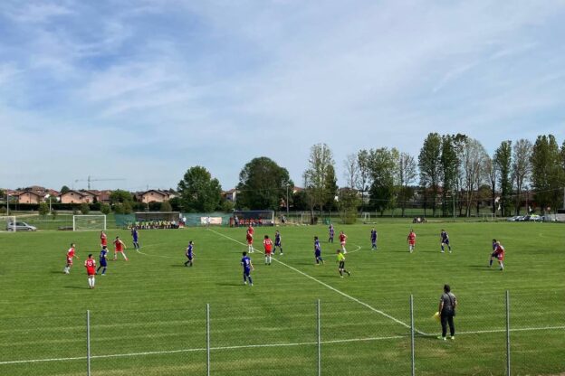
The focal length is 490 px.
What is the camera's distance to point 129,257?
37.3 m

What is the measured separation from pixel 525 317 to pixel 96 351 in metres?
14.4

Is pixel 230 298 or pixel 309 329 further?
pixel 230 298

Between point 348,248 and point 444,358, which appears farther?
point 348,248

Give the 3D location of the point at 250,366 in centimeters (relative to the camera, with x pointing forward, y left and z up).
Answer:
(1290, 84, -466)

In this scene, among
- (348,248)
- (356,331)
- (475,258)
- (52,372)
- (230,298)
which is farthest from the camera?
(348,248)

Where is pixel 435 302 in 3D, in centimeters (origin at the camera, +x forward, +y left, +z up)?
(2023, -624, -468)

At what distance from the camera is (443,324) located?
15.2 metres

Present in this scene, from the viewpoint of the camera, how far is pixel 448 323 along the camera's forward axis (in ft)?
51.1

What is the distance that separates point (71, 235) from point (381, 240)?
128 feet

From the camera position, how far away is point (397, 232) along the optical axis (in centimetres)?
6256

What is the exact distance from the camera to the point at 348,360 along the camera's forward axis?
43.8 ft

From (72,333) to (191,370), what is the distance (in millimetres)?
5496

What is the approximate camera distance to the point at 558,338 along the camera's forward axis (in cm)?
1517

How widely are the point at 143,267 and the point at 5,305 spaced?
1119cm

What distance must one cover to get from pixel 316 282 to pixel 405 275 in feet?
17.7

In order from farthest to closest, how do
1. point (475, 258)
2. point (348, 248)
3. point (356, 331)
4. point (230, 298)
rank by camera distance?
point (348, 248), point (475, 258), point (230, 298), point (356, 331)

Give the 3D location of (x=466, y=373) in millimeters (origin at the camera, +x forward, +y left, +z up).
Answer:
(12469, -4642, -4687)

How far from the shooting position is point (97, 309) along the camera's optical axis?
62.8 ft

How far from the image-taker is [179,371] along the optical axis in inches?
491

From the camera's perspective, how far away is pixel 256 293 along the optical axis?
2236cm

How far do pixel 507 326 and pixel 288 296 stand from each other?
11411mm

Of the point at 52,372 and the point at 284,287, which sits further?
the point at 284,287
